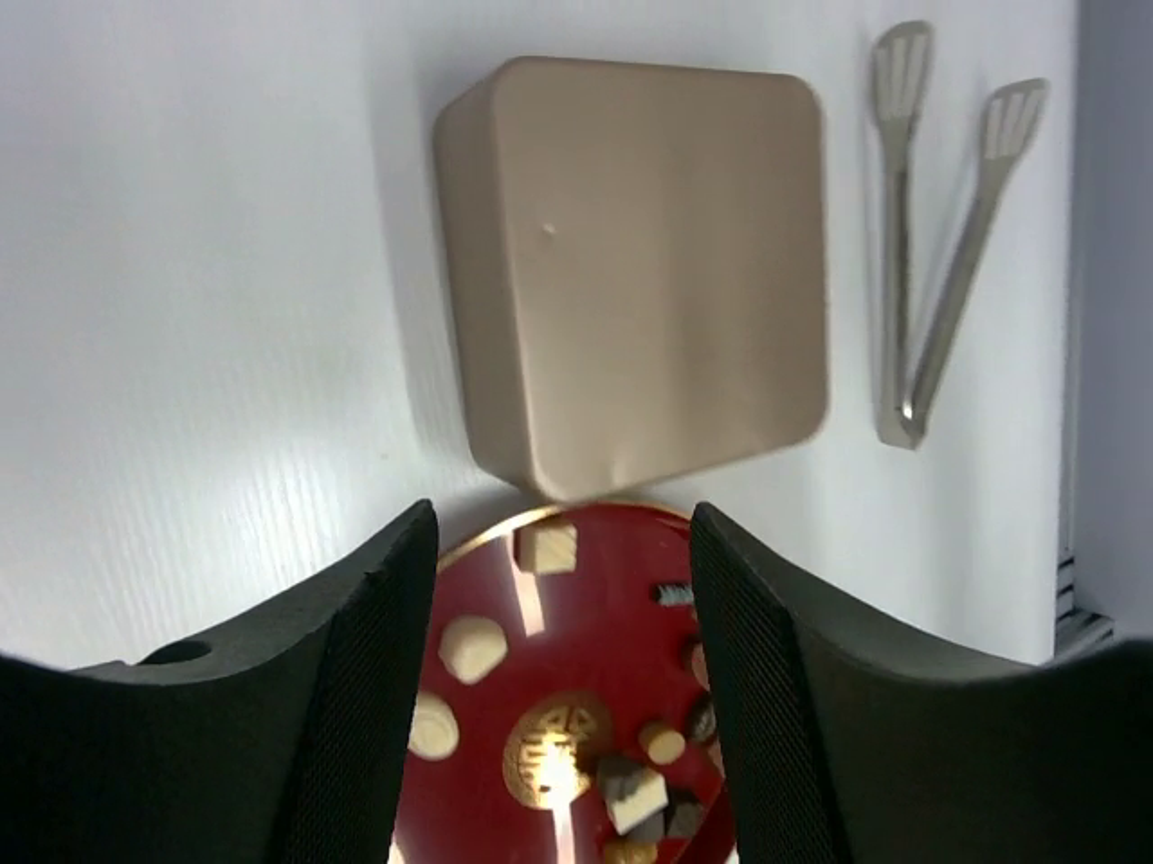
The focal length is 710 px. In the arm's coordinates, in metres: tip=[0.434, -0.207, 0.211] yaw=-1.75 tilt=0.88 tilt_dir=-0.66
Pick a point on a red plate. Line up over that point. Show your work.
Red plate: at (590, 670)
Going straight down, the gripper lands at: (350, 430)
Offset right in the image ≈ 0.128 m
Offset up in the image ≈ -0.145 m
Image right, in the arm's axes = (cos(yaw), sin(yaw)) = (cos(-1.75), sin(-1.75)) = (-0.178, -0.984)
Image up, in the arm's axes = (-sin(yaw), cos(yaw)) = (0.984, -0.178)
Move = offset right · image right + offset up · image up = 0.128 · (-0.178, -0.984) + (-0.145) · (0.984, -0.178) = (-0.165, -0.100) m
New position = tip + move = (0.434, -0.207) + (-0.165, -0.100) = (0.269, -0.307) m
Distance to move = √((-0.165)² + (-0.100)²) = 0.193 m
Lined up before moving (within 0.02 m)? 0.193 ≥ 0.02, so no
